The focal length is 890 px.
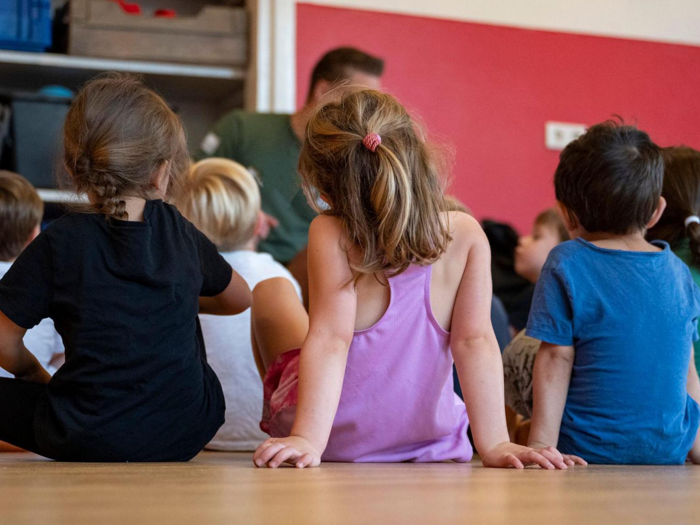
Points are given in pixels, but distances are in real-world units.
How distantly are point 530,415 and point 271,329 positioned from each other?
21.2 inches

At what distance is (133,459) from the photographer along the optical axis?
51.6 inches

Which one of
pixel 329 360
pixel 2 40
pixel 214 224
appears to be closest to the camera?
pixel 329 360

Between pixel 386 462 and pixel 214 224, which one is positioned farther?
pixel 214 224

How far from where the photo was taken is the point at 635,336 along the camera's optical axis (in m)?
1.48

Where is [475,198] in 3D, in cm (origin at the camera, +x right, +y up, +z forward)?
(54, 27, 378)

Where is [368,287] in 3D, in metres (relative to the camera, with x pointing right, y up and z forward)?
(0.03, -0.04, 1.34)

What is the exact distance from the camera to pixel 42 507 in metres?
0.76

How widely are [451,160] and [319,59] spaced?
204 cm

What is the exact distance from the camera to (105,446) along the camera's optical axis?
1287 mm

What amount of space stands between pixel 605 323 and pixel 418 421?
37 cm

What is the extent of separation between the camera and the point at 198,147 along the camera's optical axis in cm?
362

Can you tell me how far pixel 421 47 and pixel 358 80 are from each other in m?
0.87

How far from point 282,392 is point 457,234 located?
0.38 meters

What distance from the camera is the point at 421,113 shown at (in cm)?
366

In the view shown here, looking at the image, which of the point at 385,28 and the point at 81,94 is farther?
the point at 385,28

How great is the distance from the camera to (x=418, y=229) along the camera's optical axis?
1.29 m

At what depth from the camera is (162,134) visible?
54.8 inches

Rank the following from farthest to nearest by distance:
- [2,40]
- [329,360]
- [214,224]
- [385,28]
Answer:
[385,28] > [2,40] > [214,224] > [329,360]

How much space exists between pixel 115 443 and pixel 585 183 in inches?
35.0

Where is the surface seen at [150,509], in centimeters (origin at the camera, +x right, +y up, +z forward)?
(-17, -21, 74)

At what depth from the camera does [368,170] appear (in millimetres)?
1306
